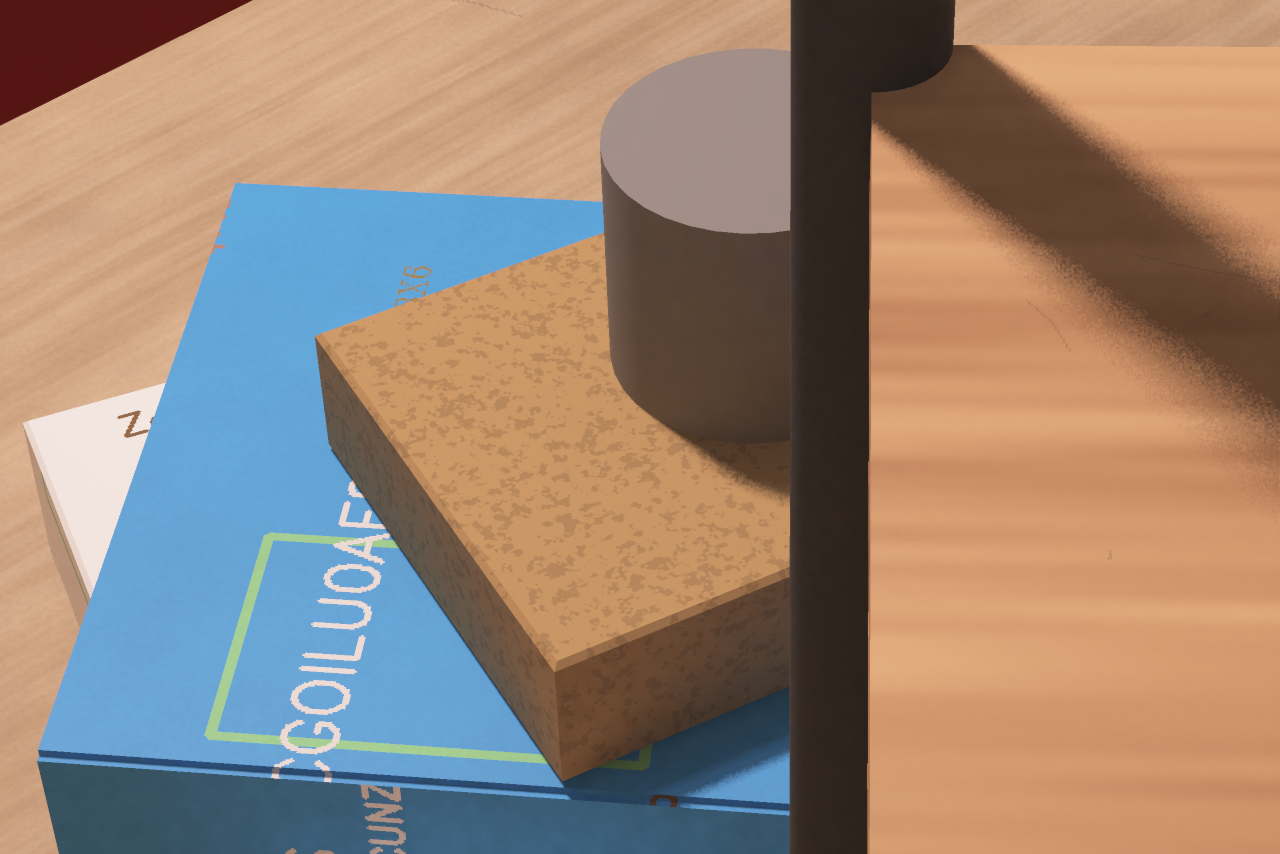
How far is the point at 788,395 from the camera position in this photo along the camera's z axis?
0.401 m

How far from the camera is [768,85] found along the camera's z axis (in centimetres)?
40.5

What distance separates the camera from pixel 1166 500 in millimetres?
203

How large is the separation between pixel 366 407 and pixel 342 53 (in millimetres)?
195

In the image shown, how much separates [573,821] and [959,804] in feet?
0.700

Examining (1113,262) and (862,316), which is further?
(862,316)

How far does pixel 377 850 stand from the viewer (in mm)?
403

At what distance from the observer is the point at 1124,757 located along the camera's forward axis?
0.613ft

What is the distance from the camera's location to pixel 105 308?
1.780 feet

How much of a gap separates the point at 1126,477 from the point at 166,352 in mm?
347

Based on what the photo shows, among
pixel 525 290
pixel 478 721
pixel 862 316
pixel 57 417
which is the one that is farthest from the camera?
pixel 57 417

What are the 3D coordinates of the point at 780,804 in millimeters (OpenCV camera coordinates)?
(17, 46, 389)

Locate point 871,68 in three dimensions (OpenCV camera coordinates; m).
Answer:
(0.017, -0.026, 0.235)

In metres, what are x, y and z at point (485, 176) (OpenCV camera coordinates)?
(-0.028, -0.045, 0.567)

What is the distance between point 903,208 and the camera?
0.226m

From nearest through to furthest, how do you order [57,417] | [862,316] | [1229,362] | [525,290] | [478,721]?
[1229,362] → [862,316] → [478,721] → [525,290] → [57,417]

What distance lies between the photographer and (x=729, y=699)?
15.66 inches

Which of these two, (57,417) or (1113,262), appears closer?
(1113,262)

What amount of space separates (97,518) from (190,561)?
0.045 metres

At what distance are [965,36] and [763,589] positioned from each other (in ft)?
0.755

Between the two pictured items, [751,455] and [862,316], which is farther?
[751,455]

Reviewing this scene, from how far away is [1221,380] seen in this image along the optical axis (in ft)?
0.693
